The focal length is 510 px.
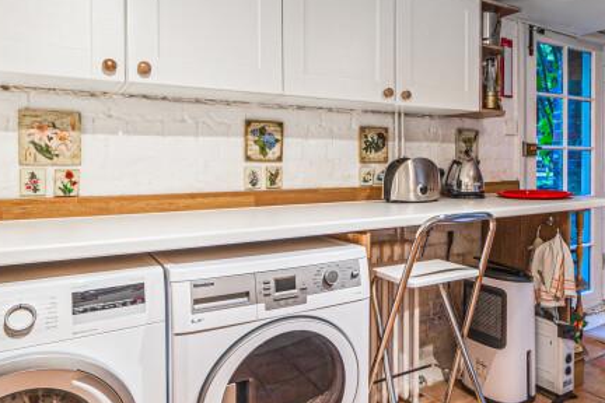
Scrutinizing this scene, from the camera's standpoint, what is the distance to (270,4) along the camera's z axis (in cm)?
204

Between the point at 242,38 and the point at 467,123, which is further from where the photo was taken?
the point at 467,123

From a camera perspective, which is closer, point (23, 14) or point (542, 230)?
point (23, 14)

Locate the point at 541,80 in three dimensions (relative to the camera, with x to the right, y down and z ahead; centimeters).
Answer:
(169, -85, 324)

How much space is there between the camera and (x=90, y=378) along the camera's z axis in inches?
58.9

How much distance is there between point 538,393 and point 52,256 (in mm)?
2311

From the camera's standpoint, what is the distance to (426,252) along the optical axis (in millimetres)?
2780

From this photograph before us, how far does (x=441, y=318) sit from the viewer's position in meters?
2.81

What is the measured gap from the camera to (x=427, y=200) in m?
2.52

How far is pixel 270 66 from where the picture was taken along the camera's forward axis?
6.77 feet

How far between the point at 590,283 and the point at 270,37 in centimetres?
301

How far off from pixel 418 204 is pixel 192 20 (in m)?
1.27

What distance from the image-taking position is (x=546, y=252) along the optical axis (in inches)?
95.1

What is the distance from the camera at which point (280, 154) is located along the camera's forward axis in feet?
8.08

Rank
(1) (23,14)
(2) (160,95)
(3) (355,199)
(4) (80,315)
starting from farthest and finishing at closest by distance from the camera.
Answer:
(3) (355,199) → (2) (160,95) → (1) (23,14) → (4) (80,315)

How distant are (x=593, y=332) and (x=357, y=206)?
227 cm

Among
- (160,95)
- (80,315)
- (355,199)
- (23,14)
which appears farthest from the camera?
(355,199)

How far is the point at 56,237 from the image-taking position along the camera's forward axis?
1.64 m

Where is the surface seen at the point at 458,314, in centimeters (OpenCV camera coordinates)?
(90, 62, 275)

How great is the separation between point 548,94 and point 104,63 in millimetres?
2768

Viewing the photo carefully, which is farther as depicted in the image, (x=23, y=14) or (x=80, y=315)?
(x=23, y=14)

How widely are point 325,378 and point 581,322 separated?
156 centimetres

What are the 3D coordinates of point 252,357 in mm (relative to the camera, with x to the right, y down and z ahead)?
(-119, 474, 1664)
